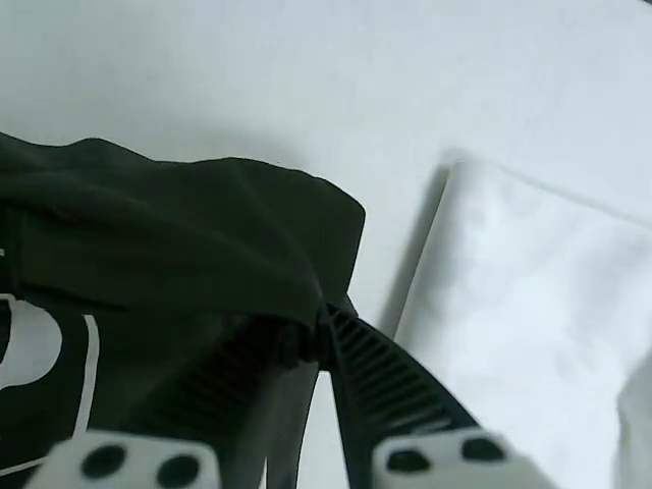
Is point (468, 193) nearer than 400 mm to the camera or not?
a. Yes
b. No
a
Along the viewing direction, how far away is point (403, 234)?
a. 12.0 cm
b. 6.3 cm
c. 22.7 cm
c
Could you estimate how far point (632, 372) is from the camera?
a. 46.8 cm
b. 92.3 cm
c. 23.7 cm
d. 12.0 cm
c
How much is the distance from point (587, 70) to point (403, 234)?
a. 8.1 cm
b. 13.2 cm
b
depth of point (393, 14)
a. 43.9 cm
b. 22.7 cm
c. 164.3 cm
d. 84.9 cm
b
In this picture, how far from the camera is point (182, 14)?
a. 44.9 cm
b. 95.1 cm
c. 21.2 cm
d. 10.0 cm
c
